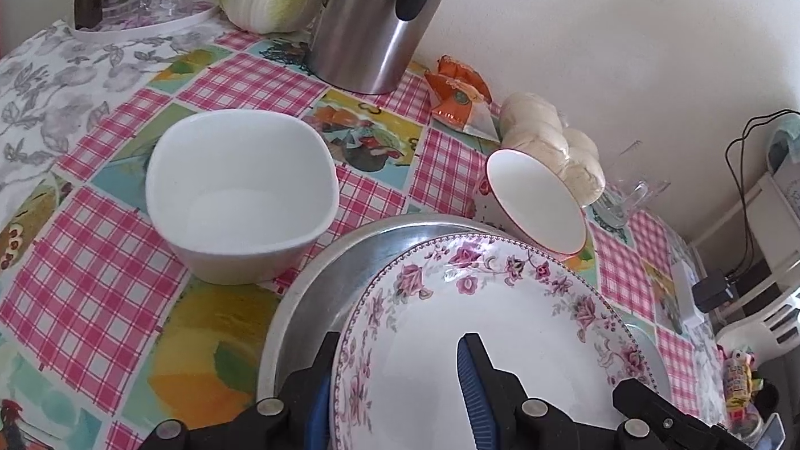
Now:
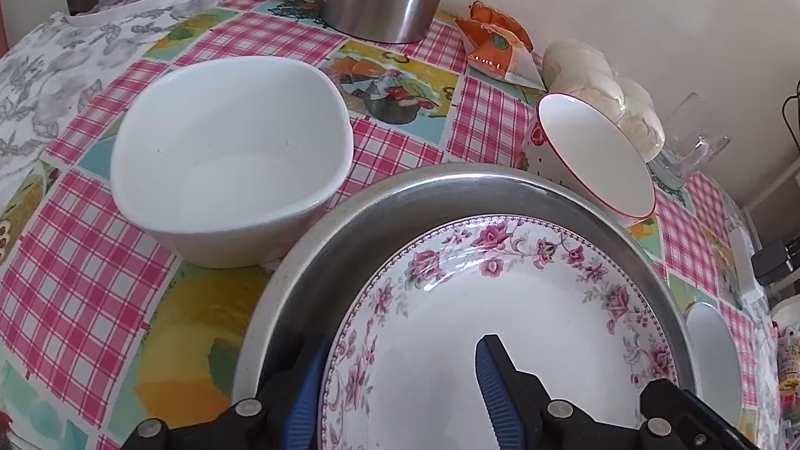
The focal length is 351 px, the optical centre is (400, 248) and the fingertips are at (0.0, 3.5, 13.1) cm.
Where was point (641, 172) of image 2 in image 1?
[575, 216]
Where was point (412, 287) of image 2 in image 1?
[399, 302]
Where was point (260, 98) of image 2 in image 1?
[262, 147]
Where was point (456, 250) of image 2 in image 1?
[436, 266]
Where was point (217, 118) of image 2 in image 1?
[225, 159]
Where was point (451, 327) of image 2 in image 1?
[434, 341]
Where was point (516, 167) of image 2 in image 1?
[466, 213]
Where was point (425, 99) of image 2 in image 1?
[392, 149]
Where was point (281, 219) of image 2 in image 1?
[280, 250]
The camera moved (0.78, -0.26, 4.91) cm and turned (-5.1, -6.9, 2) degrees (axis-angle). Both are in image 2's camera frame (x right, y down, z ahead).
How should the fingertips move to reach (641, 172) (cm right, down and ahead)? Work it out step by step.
In image 1: (575, 216)
Lens distortion: too large to triangulate
Depth ≈ 22.7 cm
Right of the camera ≈ 19.3 cm
Down from the camera ≈ -6.1 cm
Offset = (right, down, depth) - fingertips = (19.3, -6.1, 22.7) - (0.0, 3.5, 13.1) = (19.3, -9.6, 9.6) cm
Would the fingertips close on that exact spot? no
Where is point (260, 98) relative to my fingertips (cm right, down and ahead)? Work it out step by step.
In image 1: (262, 147)
Lens distortion: too large to triangulate
Depth ≈ 17.1 cm
Right of the camera ≈ -7.8 cm
Down from the camera ≈ -8.3 cm
Offset = (right, down, depth) - fingertips = (-7.8, -8.3, 17.1) - (0.0, 3.5, 13.1) = (-7.8, -11.8, 4.0) cm
Would the fingertips close on that exact spot? no
